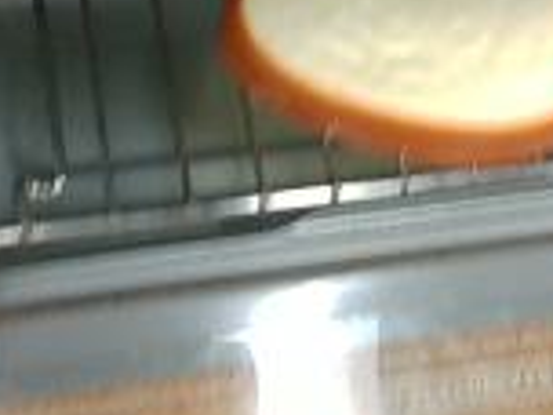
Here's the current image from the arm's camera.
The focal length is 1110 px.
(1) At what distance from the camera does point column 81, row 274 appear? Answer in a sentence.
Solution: The depth of point column 81, row 274 is 30.5 centimetres.
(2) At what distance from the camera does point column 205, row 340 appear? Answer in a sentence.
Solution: The depth of point column 205, row 340 is 32.2 centimetres.
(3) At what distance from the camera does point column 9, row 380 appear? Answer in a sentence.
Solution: The depth of point column 9, row 380 is 31.1 centimetres.
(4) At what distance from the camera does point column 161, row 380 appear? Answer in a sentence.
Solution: The depth of point column 161, row 380 is 32.1 centimetres.
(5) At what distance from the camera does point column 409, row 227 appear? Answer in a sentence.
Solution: The depth of point column 409, row 227 is 32.3 centimetres.
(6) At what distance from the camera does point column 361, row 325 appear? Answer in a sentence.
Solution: The depth of point column 361, row 325 is 33.7 centimetres.
